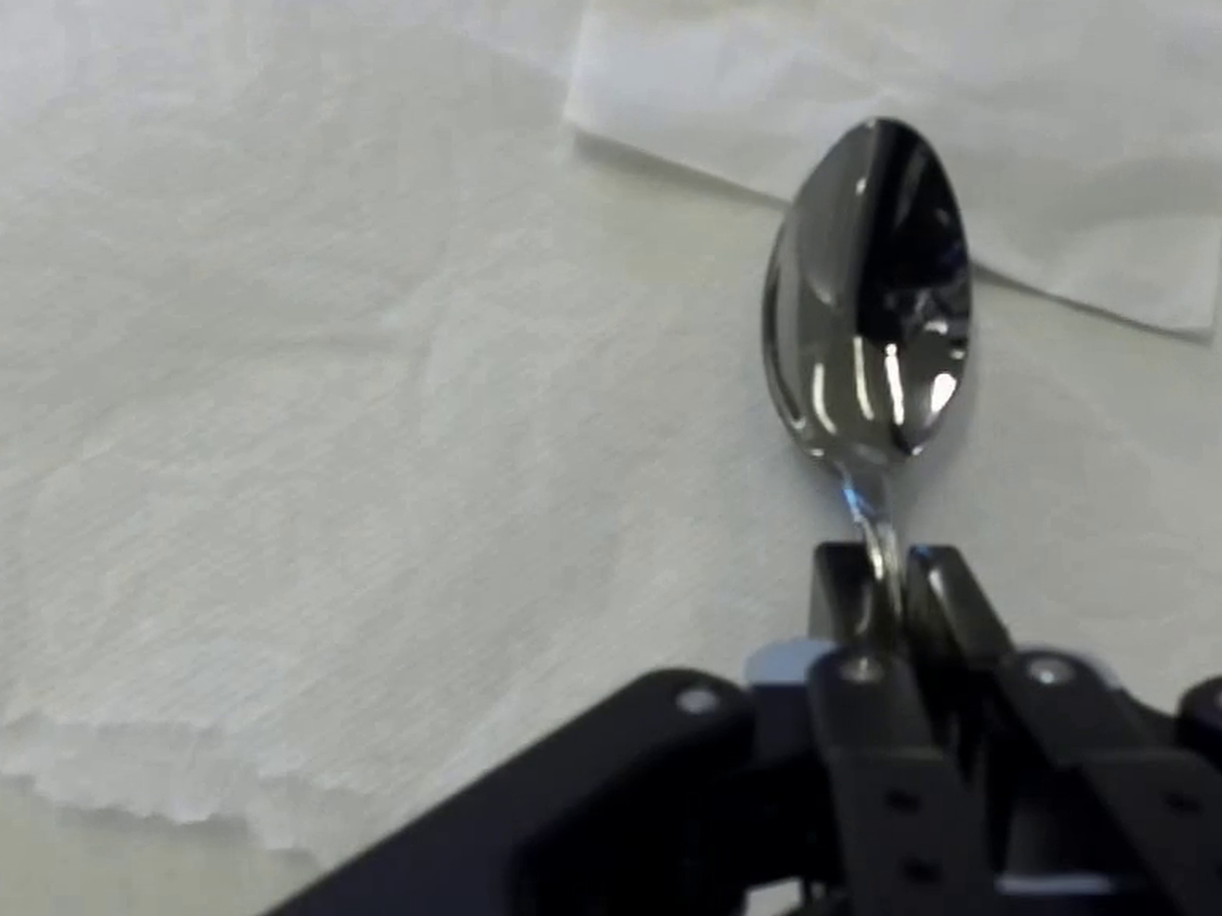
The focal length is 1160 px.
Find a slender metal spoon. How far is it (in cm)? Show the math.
Location: (867, 298)
Edge pixels: (767, 379), (961, 379)
Apparent size = 961 - 767 = 194 px
Real size ≈ 3.1 cm
Distance from the camera = focal length · real size / apparent size = 1160 · 3.1 / 194 = 18.5 cm
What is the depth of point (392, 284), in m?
0.18
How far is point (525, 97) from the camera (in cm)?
18.4
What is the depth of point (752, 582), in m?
0.19
